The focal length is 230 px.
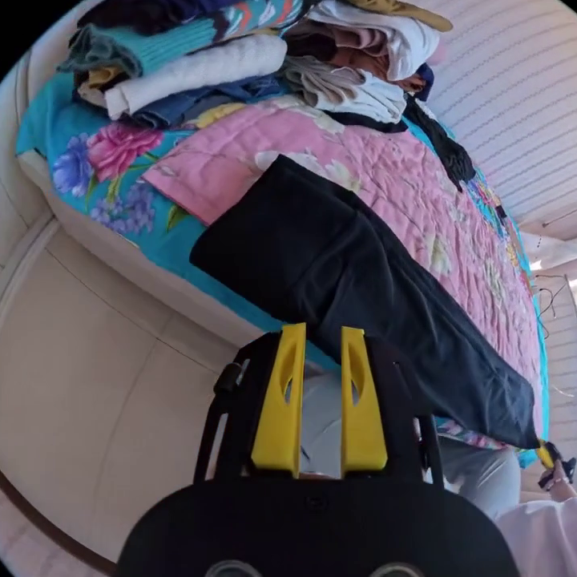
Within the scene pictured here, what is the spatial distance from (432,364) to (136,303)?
955mm

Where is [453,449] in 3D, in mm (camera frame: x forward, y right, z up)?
(544, 611, -594)

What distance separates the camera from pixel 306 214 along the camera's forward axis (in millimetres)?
279

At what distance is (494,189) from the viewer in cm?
149.0

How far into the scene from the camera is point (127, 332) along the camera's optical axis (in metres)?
0.724

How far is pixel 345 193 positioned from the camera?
0.315 m

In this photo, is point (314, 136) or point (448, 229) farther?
point (448, 229)

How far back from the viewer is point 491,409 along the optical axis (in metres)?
0.374

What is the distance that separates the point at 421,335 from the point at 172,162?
0.457 meters

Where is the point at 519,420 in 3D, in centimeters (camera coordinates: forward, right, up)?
(40.9, 79.2, -42.8)

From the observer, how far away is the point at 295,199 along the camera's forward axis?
27.9 centimetres

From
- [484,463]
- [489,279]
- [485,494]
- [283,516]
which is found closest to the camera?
[283,516]

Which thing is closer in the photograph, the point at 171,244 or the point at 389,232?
the point at 171,244

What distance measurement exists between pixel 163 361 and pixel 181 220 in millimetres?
650

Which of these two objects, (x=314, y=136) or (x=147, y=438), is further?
(x=147, y=438)

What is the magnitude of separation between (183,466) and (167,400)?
0.252m

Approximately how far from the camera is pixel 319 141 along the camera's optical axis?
380 mm

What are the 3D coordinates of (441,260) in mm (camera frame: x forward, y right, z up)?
(430, 336, 76)

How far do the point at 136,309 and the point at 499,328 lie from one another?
1.275 m

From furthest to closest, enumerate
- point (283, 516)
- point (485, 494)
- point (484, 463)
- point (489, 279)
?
point (489, 279) > point (484, 463) > point (485, 494) > point (283, 516)

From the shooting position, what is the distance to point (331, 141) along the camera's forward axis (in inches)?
15.74

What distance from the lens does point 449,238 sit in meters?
0.507

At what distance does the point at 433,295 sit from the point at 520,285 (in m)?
1.176
